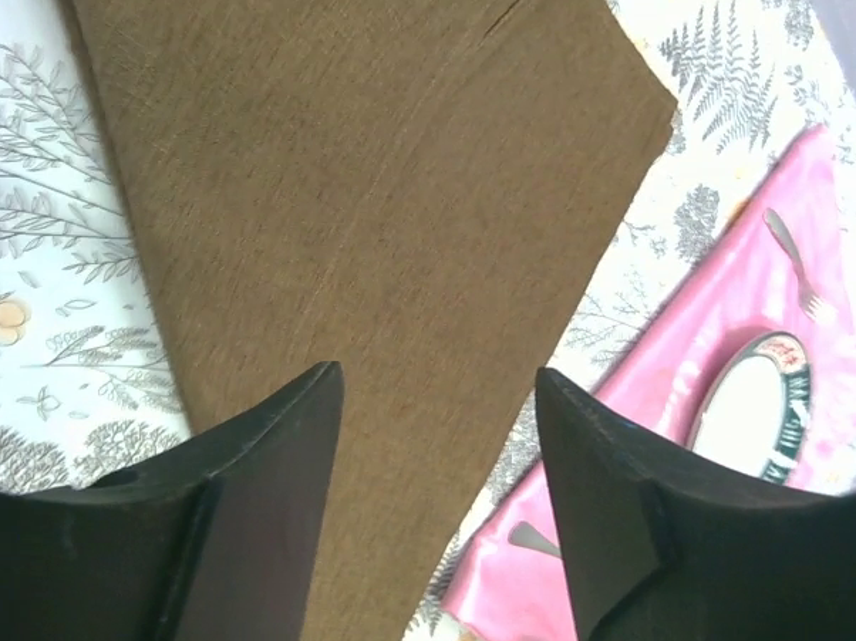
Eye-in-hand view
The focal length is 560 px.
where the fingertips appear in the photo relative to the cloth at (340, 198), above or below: Below
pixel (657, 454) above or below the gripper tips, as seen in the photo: Below
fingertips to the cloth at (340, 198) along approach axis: 11.6 cm
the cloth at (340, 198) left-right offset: Left: 4.4 cm
